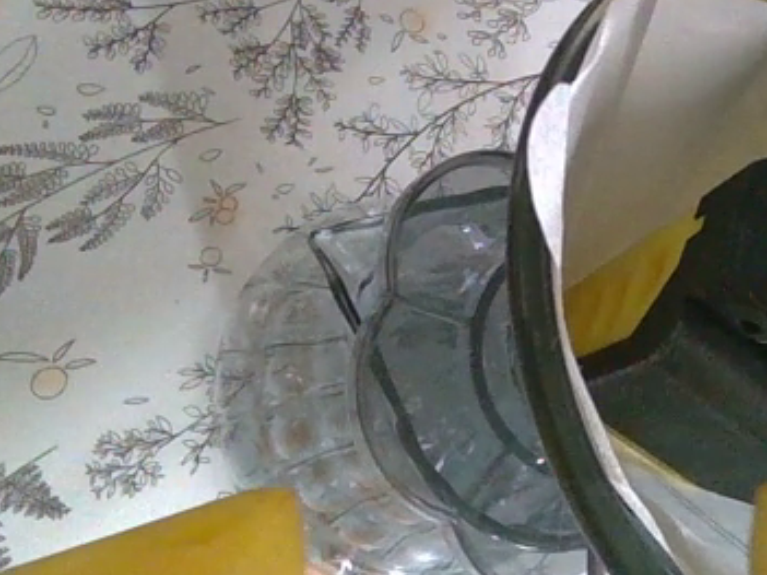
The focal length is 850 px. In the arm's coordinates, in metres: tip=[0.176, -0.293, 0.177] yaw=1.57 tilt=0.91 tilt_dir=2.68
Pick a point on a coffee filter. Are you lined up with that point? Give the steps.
Coffee filter: at (680, 106)
Going straight down, the gripper lands at: (528, 525)
Error right in the picture: about 0.021 m
Error up in the picture: about 0.053 m
Picture right, in the arm's axes = (cos(yaw), sin(yaw)) = (cos(1.57), sin(1.57)) = (0.001, 1.000)
Picture up, in the arm's axes = (-sin(yaw), cos(yaw)) = (-1.000, 0.001)
Move = error right * picture right + error up * picture up = 0.021 * (0.001, 1.000) + 0.053 * (-1.000, 0.001) = (-0.053, 0.021) m
Target = tip + move = (0.176, -0.293) + (-0.053, 0.021) = (0.123, -0.272) m
Distance to move = sqrt((-0.053)^2 + 0.021^2) = 0.057 m
Lined up (within 0.02 m)? 0.057 >= 0.02, so no
